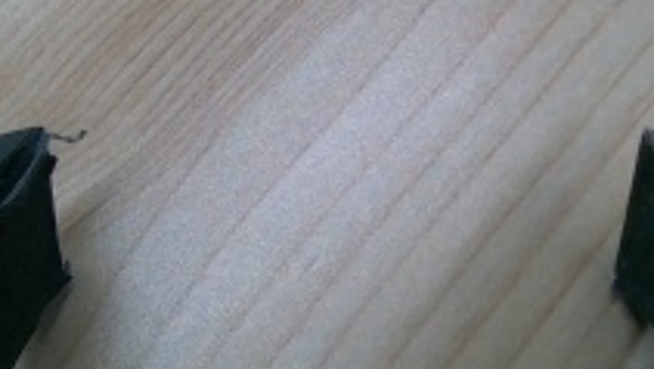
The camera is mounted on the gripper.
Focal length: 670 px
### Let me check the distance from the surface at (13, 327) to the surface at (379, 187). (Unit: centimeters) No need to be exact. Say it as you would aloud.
six centimetres

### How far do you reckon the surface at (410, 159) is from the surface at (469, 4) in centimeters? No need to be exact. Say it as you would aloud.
three centimetres

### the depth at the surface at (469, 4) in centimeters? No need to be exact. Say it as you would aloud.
twelve centimetres

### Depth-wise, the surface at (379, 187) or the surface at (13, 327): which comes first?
the surface at (13, 327)

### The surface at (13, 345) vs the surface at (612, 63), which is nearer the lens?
the surface at (13, 345)

